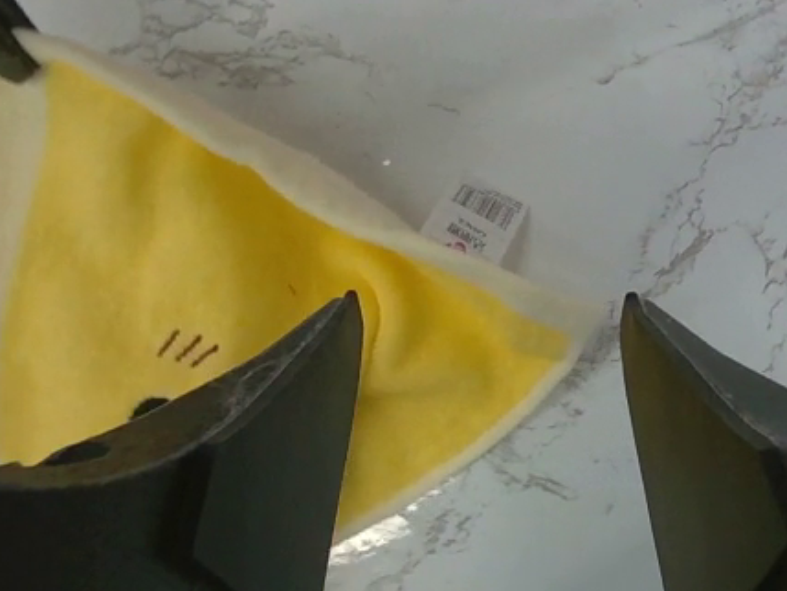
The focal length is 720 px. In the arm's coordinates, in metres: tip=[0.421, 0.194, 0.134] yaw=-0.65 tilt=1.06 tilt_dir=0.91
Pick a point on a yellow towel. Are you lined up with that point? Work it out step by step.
Yellow towel: at (127, 241)
Where the gripper would land if lowered straight down: (488, 342)
Gap right in the picture: about -0.119 m
Gap up in the picture: about 0.033 m
Picture right, in the arm's axes = (cos(yaw), sin(yaw)) = (cos(-0.65), sin(-0.65)) = (0.796, -0.605)
Picture up, in the arm's axes = (-sin(yaw), cos(yaw)) = (0.605, 0.796)
Move = gap right * picture right + gap up * picture up = -0.119 * (0.796, -0.605) + 0.033 * (0.605, 0.796) = (-0.075, 0.098) m
New position = tip + move = (0.421, 0.194) + (-0.075, 0.098) = (0.346, 0.292) m
Length of the move = sqrt((-0.075)^2 + 0.098^2) = 0.123 m
Lined up (within 0.02 m)? 0.123 >= 0.02, so no
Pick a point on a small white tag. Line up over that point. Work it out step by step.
Small white tag: at (474, 219)
Where the gripper would land if lowered straight down: (488, 342)
Gap right in the picture: about -0.005 m
Gap up in the picture: about 0.046 m
Picture right, in the arm's axes = (cos(yaw), sin(yaw)) = (cos(-0.65), sin(-0.65)) = (0.796, -0.605)
Picture up, in the arm's axes = (-sin(yaw), cos(yaw)) = (0.605, 0.796)
Move = gap right * picture right + gap up * picture up = -0.005 * (0.796, -0.605) + 0.046 * (0.605, 0.796) = (0.024, 0.040) m
New position = tip + move = (0.421, 0.194) + (0.024, 0.040) = (0.445, 0.234) m
Length of the move = sqrt(0.024^2 + 0.040^2) = 0.047 m
Lined up before the move (within 0.02 m)? 0.047 >= 0.02, so no
